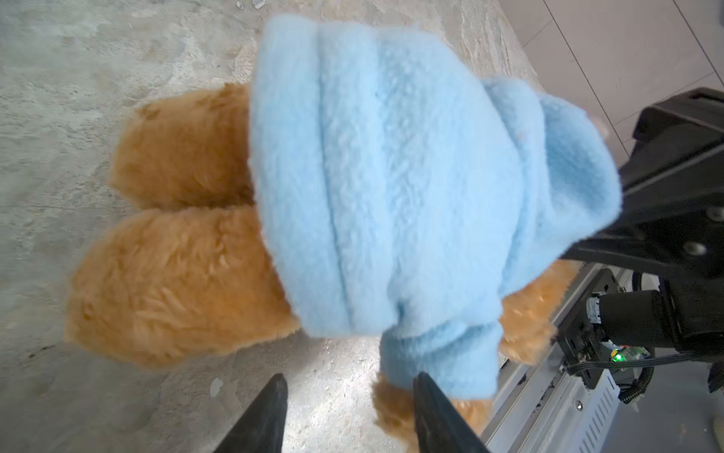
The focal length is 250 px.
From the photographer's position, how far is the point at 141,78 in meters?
0.182

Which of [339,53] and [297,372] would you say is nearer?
[339,53]

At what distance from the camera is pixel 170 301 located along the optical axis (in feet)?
0.242

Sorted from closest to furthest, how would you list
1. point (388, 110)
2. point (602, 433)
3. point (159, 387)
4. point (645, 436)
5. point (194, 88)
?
1. point (388, 110)
2. point (159, 387)
3. point (194, 88)
4. point (602, 433)
5. point (645, 436)

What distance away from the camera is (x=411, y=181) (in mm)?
61

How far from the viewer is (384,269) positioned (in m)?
0.065

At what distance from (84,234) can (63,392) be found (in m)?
0.077

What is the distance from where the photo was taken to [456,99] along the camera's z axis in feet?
0.207

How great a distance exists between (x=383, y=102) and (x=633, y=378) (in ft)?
1.754

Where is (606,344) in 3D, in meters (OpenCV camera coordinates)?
(0.337, 0.125, 0.330)

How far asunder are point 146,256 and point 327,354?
14.4 cm

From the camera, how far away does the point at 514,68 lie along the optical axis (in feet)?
1.563

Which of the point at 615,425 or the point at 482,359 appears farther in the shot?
the point at 615,425

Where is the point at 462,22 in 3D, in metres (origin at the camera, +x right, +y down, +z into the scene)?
(0.194, -0.347, 0.431)

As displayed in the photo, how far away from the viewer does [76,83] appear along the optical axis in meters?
0.164

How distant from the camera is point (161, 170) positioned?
89 mm

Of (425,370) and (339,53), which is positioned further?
(425,370)

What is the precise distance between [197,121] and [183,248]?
0.139 feet

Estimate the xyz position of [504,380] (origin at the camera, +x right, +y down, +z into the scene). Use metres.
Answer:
(0.160, 0.134, 0.260)

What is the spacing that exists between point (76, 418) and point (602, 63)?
0.826m

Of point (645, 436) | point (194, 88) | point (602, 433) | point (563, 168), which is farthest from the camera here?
point (645, 436)

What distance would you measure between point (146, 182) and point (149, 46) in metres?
0.175

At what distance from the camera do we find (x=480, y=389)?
0.093 m
